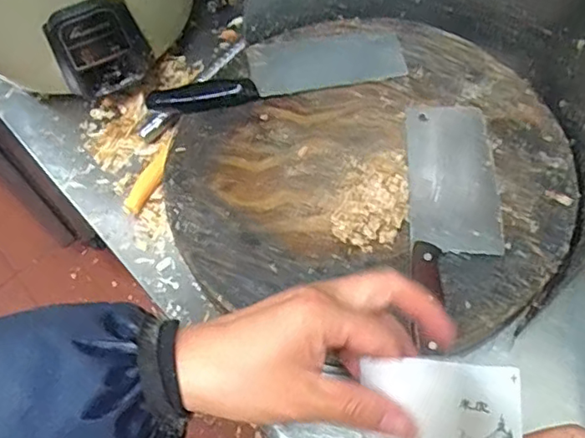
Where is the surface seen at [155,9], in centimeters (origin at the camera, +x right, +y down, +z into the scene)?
(-17.5, -26.8, 73.9)

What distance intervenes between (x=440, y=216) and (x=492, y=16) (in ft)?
0.96

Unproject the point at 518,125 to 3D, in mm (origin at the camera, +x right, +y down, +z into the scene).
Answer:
(248, -102, 634)

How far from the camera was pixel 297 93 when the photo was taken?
68.1 centimetres

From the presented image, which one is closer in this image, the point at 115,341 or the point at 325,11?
the point at 115,341

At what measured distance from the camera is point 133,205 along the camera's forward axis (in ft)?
2.29

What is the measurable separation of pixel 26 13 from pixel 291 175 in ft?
1.23

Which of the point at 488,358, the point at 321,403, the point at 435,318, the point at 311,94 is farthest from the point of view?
the point at 311,94

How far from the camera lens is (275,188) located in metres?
0.63

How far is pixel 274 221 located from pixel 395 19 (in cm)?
31.9

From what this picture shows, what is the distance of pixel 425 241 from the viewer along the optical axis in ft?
1.85

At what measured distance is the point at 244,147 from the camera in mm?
653

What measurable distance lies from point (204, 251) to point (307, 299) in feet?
1.13

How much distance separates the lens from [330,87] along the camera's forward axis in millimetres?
680

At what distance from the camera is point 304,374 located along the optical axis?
0.26 m

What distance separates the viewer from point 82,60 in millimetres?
699

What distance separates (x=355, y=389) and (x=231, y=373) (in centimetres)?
5.7

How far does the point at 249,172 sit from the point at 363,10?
28.4 cm

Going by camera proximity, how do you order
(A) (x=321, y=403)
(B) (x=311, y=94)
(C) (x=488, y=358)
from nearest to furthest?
(A) (x=321, y=403) → (C) (x=488, y=358) → (B) (x=311, y=94)

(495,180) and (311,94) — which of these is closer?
(495,180)

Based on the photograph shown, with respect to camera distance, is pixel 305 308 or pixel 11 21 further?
pixel 11 21

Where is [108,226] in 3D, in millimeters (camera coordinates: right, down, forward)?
(-222, 9, 696)

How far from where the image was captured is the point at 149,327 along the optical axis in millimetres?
279
